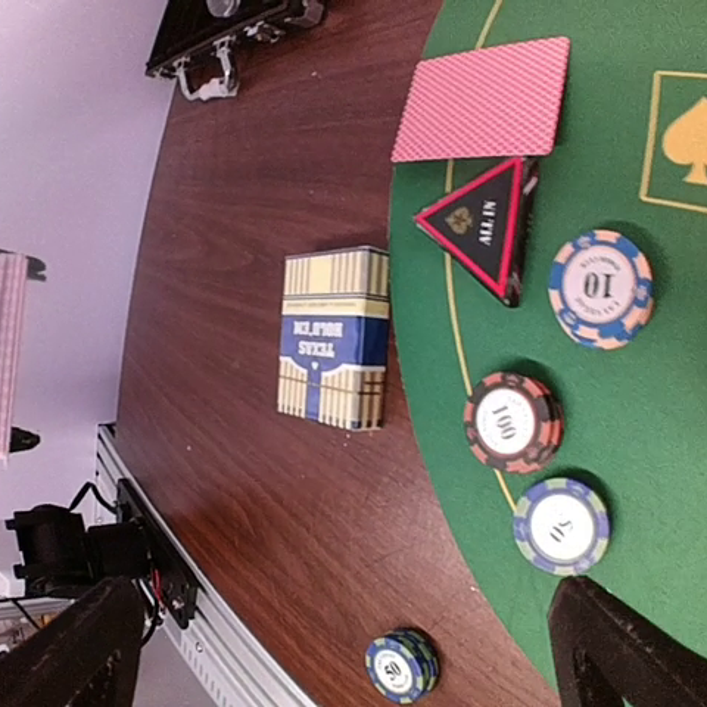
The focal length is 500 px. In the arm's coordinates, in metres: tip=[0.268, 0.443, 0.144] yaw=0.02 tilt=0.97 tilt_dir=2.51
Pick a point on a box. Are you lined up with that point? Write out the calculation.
Box: pixel (336, 293)
Where the gripper would land if lowered straight down: (579, 512)
Offset right in the picture: about -0.117 m
Offset up in the picture: about 0.101 m
Picture right, in the arm's axes = (cos(yaw), sin(yaw)) = (cos(0.02), sin(0.02)) = (1.000, 0.020)
Picture up, in the arm's axes = (-sin(yaw), cos(yaw)) = (-0.020, 1.000)
Move = offset right * picture right + offset up * picture up = -0.117 * (1.000, 0.020) + 0.101 * (-0.020, 1.000) = (-0.119, 0.099) m
Goal = tip + move = (0.268, 0.443) + (-0.119, 0.099) = (0.149, 0.542) m
Length of the move = sqrt((-0.119)^2 + 0.099^2) = 0.155 m
Lined up (within 0.02 m)? 0.155 >= 0.02, so no
